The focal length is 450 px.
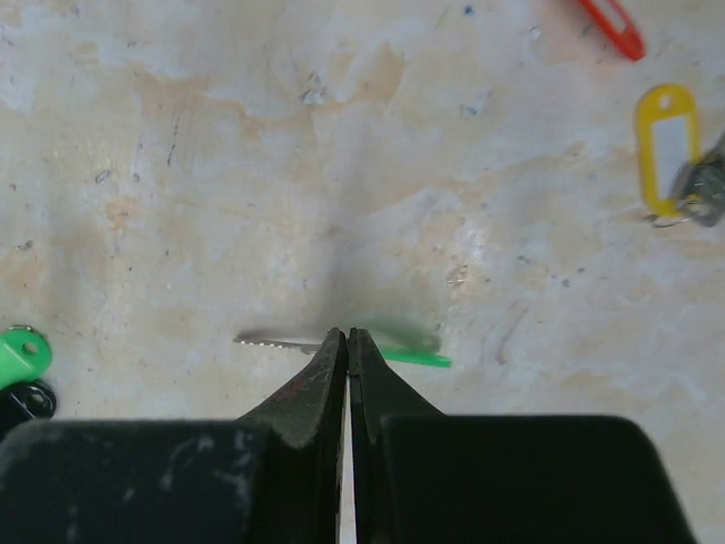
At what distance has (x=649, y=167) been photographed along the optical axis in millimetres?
168

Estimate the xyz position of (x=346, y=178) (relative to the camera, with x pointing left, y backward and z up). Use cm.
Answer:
(0.6, -16.9, 3.7)

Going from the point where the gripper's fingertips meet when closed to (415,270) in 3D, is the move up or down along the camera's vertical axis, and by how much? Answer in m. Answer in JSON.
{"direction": "up", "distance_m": 0.022}

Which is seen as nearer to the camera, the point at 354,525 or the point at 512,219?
the point at 354,525

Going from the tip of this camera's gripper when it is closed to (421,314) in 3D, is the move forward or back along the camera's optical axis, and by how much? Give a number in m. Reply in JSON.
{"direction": "forward", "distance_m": 0.031}

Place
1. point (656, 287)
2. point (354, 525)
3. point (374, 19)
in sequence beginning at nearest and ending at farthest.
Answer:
point (354, 525)
point (374, 19)
point (656, 287)

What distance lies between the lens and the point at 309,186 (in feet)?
0.557

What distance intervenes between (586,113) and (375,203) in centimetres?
8.6

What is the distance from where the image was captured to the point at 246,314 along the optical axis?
18.0 centimetres

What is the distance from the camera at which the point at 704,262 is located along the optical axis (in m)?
0.177

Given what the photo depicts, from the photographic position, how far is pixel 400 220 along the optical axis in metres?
0.173

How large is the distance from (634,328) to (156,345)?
0.198 metres

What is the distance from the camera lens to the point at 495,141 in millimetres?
167

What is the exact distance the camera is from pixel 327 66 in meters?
0.161

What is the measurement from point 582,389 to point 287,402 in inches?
5.98

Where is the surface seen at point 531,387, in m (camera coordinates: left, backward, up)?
(-0.072, -0.187, -0.047)

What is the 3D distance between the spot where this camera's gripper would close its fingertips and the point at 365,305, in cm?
3.2

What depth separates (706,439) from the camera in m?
0.193

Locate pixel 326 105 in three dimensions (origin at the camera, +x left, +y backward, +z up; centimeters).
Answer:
(1.3, -16.4, 6.3)

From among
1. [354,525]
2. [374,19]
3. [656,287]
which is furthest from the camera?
[656,287]

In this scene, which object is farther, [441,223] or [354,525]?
[441,223]

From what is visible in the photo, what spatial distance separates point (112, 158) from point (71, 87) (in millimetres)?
28

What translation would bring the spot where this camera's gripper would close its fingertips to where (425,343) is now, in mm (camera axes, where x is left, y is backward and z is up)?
(-30, -34, -8)

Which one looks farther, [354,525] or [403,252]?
[403,252]

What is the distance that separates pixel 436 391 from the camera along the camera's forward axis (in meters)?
0.187

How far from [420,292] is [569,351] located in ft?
0.222
